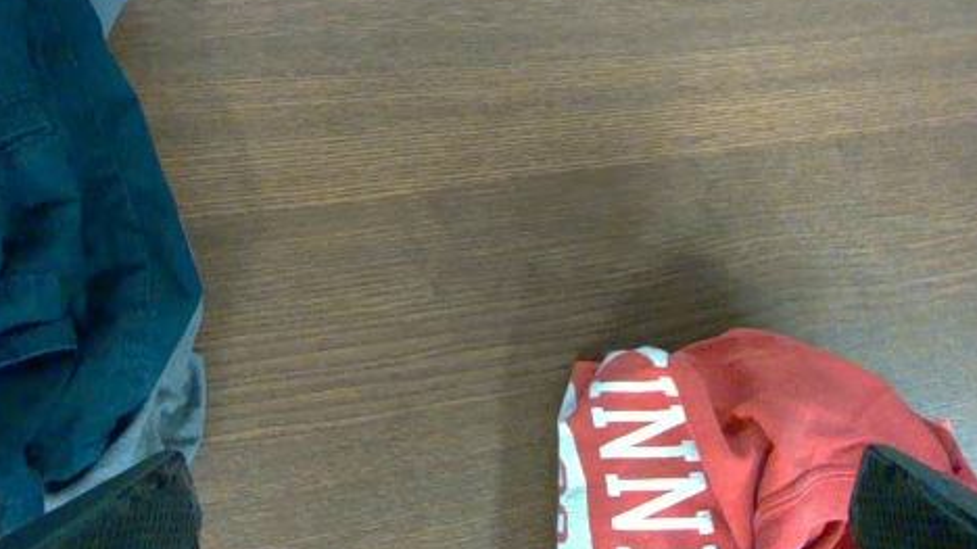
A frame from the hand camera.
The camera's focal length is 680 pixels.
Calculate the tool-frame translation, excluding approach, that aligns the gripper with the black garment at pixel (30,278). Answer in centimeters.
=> left: 17.2 centimeters and down: 4.0 centimeters
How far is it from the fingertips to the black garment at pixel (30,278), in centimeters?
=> 22.1 centimeters
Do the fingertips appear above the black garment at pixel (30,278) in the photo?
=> no
